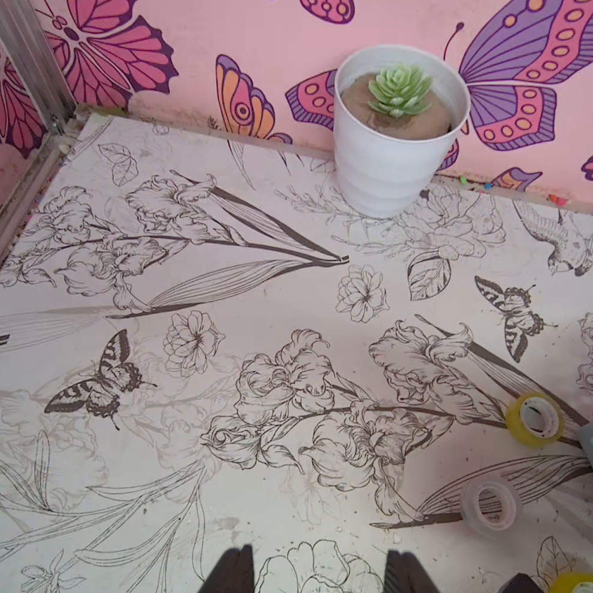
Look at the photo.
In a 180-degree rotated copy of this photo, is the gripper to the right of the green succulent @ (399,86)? Yes.
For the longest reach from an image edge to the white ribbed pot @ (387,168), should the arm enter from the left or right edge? Left.
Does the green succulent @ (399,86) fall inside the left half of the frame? No.
